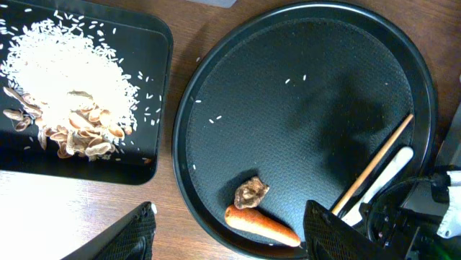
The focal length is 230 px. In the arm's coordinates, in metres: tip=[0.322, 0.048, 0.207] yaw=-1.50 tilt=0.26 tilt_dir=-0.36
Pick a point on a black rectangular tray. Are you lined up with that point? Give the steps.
Black rectangular tray: at (155, 43)
Going straight down, the gripper lands at: (212, 119)
Error right in the picture ≈ -0.067 m
Error up in the picture ≈ 0.091 m
Picture right, in the arm's axes = (cos(yaw), sin(yaw)) = (cos(-1.50), sin(-1.50)) = (0.071, -0.997)
Picture up, in the arm's axes = (-sin(yaw), cos(yaw)) = (0.997, 0.071)
Move = error right * picture right + error up * picture up = -0.067 * (0.071, -0.997) + 0.091 * (0.997, 0.071) = (0.086, 0.073) m
Goal = tip + move = (0.322, 0.048) + (0.086, 0.073) = (0.408, 0.121) m
Length of the move = sqrt(0.086^2 + 0.073^2) = 0.113 m
Lined up (within 0.02 m)? 0.113 >= 0.02, so no
